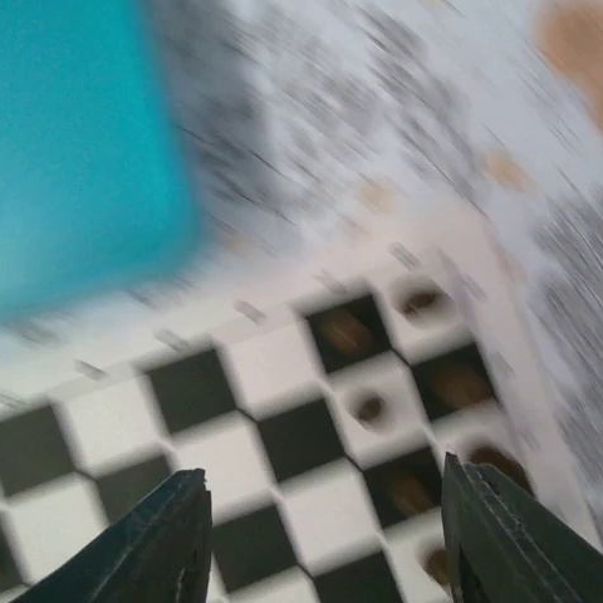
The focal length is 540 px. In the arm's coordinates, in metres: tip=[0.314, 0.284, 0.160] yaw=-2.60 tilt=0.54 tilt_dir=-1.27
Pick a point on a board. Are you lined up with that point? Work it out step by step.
Board: at (348, 369)
Going straight down, the gripper lands at: (297, 407)
Gap right in the picture ≈ 0.023 m
Gap up in the picture ≈ 0.017 m
Picture right, in the arm's axes = (cos(yaw), sin(yaw)) = (cos(-2.60), sin(-2.60)) = (-0.857, -0.516)
Picture up, in the arm's axes = (-sin(yaw), cos(yaw)) = (0.516, -0.857)
Move = gap right · picture right + gap up · picture up = 0.023 · (-0.857, -0.516) + 0.017 · (0.516, -0.857) = (-0.011, -0.026) m
Goal = tip + move = (0.314, 0.284) + (-0.011, -0.026) = (0.303, 0.258) m
Distance to move = √((-0.011)² + (-0.026)²) = 0.028 m
Lined up (within 0.02 m)? 0.028 ≥ 0.02, so no
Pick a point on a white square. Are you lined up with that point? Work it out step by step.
White square: at (55, 515)
Going straight down, the gripper lands at: (297, 407)
Gap right in the picture ≈ -0.105 m
Gap up in the picture ≈ -0.045 m
Picture right, in the arm's axes = (cos(yaw), sin(yaw)) = (cos(-2.60), sin(-2.60)) = (-0.857, -0.516)
Picture up, in the arm's axes = (-sin(yaw), cos(yaw)) = (0.516, -0.857)
Move = gap right · picture right + gap up · picture up = -0.105 · (-0.857, -0.516) + (-0.045) · (0.516, -0.857) = (0.067, 0.093) m
Goal = tip + move = (0.314, 0.284) + (0.067, 0.093) = (0.381, 0.377) m
Distance to move = √(0.067² + 0.093²) = 0.115 m
Lined up (within 0.02 m)? 0.115 ≥ 0.02, so no
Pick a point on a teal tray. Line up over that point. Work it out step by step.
Teal tray: at (8, 87)
Going straight down, the gripper lands at: (297, 407)
Gap right in the picture ≈ -0.128 m
Gap up in the picture ≈ 0.142 m
Picture right, in the arm's axes = (cos(yaw), sin(yaw)) = (cos(-2.60), sin(-2.60)) = (-0.857, -0.516)
Picture up, in the arm's axes = (-sin(yaw), cos(yaw)) = (0.516, -0.857)
Move = gap right · picture right + gap up · picture up = -0.128 · (-0.857, -0.516) + 0.142 · (0.516, -0.857) = (0.183, -0.056) m
Goal = tip + move = (0.314, 0.284) + (0.183, -0.056) = (0.497, 0.228) m
Distance to move = √(0.183² + (-0.056)²) = 0.191 m
Lined up before the move (within 0.02 m)? 0.191 ≥ 0.02, so no
